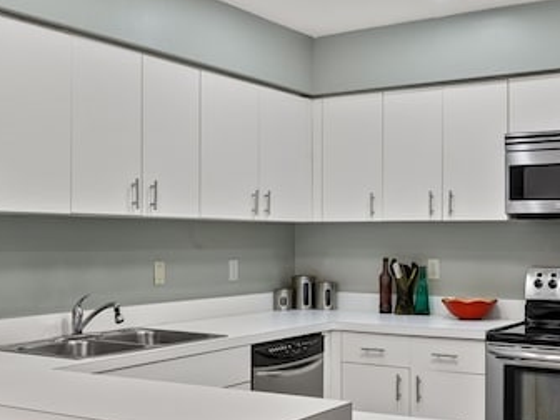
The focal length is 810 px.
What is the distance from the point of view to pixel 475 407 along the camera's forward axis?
369 centimetres

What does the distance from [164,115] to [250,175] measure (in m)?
0.69

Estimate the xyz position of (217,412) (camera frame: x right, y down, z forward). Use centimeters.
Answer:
(-9, 31, 122)

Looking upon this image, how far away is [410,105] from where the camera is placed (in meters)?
4.26

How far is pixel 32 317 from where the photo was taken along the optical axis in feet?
10.9

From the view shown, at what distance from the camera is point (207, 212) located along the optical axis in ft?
12.5

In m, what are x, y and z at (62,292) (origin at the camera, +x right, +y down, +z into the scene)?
(-0.93, 0.35, 3.48)

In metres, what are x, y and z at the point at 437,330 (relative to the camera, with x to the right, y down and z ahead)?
(0.75, 0.57, 3.79)

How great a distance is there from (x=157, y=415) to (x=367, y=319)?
3065mm

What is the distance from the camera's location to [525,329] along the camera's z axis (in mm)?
3769

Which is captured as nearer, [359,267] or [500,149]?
[500,149]

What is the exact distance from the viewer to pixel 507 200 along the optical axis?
3884mm

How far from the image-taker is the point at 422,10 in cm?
404

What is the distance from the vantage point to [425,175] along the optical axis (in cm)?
419

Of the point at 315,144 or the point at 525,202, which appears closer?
the point at 525,202

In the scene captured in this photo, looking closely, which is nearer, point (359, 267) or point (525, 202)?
point (525, 202)

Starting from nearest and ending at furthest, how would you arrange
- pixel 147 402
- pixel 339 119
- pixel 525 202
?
pixel 147 402, pixel 525 202, pixel 339 119

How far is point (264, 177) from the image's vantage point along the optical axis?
4.20 meters

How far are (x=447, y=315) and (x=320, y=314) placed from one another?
0.69m

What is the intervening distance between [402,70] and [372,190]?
0.65 meters

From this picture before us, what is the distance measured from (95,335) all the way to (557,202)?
7.15 feet

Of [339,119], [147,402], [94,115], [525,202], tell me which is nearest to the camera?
[147,402]

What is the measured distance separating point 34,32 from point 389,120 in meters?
1.99
